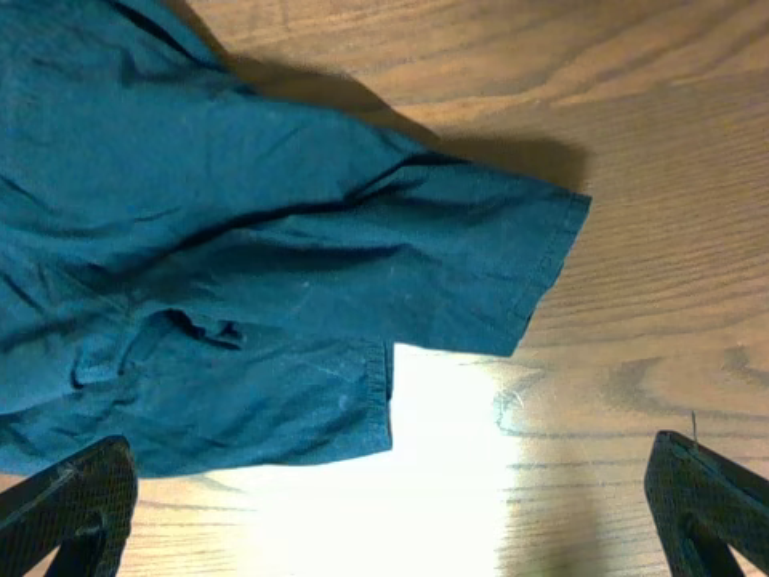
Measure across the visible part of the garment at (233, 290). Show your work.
Real span: about 27.5 cm
Endpoints: (233, 76), (233, 465)
Span in pixels = 465 - 76 = 389 px
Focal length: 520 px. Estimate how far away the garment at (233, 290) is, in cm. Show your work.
Depth = focal length * real span / span in pixels = 520 * 27.5 / 389 = 36.8 cm
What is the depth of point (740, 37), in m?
0.326
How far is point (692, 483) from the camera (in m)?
0.081
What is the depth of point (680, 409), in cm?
36.3
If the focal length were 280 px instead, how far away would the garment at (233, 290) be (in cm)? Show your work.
Depth = focal length * real span / span in pixels = 280 * 27.5 / 389 = 19.8 cm
